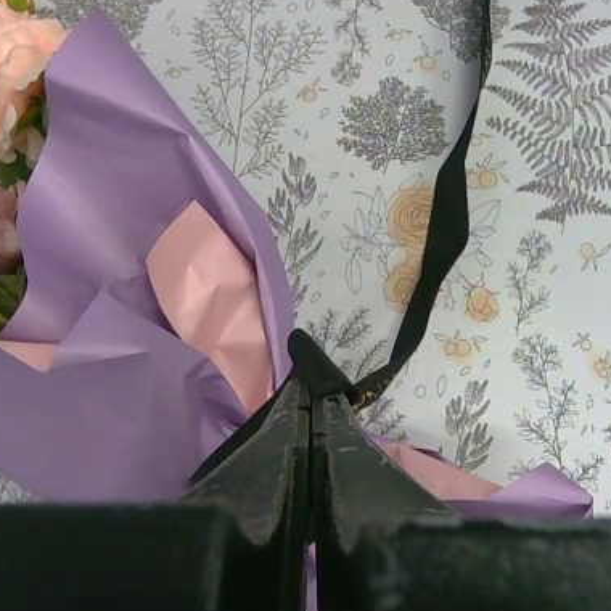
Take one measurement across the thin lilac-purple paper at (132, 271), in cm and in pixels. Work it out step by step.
Real size ≈ 15.5 cm
Edges: (0, 470), (213, 152)
Size in pixels = √((213 - 0)² + (470 - 152)²) = 383 px
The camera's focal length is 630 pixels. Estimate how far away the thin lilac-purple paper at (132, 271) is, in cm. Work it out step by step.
Distance from the camera = focal length × real size / size in pixels = 630 × 15.5 / 383 = 25.5 cm
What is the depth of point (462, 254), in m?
0.344
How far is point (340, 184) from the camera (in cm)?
35.7
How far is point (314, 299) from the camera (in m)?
0.343
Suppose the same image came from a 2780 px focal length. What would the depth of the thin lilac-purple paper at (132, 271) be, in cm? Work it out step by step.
Distance from the camera = focal length × real size / size in pixels = 2780 × 15.5 / 383 = 112.5 cm
